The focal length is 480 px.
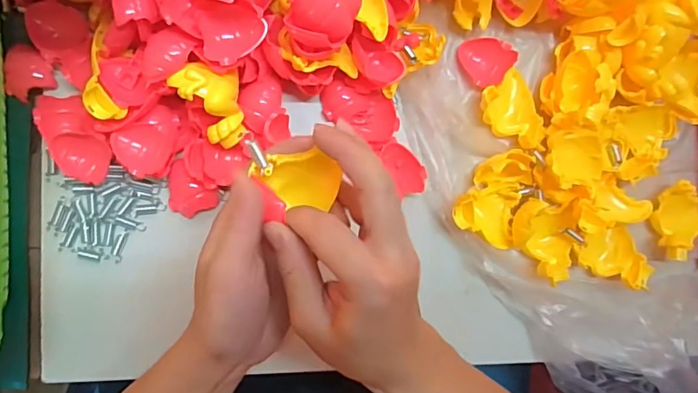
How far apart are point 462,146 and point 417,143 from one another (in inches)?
1.57

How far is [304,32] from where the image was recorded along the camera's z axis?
1.080 feet

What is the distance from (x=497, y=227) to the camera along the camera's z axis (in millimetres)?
419

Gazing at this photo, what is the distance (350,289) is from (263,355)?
91mm

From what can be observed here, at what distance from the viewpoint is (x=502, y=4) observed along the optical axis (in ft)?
1.314

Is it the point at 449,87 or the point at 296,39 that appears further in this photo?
the point at 449,87

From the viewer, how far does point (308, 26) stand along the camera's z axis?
326 millimetres

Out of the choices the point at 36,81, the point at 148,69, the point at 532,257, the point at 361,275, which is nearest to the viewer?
the point at 361,275

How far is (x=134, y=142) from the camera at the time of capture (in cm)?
34.5

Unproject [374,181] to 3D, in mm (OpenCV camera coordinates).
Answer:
(12, -8, 244)

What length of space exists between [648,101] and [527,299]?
0.192 metres

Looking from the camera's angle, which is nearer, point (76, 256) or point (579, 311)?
point (76, 256)

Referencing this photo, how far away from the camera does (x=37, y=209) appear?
0.360m

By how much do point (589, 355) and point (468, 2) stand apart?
0.311 m

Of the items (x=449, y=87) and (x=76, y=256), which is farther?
(x=449, y=87)

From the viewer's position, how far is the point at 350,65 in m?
0.368

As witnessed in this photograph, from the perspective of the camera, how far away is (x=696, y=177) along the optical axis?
447 mm

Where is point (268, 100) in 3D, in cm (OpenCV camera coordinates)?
(-6.4, -7.5, 36.7)

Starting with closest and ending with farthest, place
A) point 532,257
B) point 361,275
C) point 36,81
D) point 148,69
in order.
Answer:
point 361,275
point 148,69
point 36,81
point 532,257

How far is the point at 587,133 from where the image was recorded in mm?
391

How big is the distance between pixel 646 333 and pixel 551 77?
8.98 inches

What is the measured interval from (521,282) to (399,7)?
248mm

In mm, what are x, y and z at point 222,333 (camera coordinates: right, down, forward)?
(-68, 72, 253)
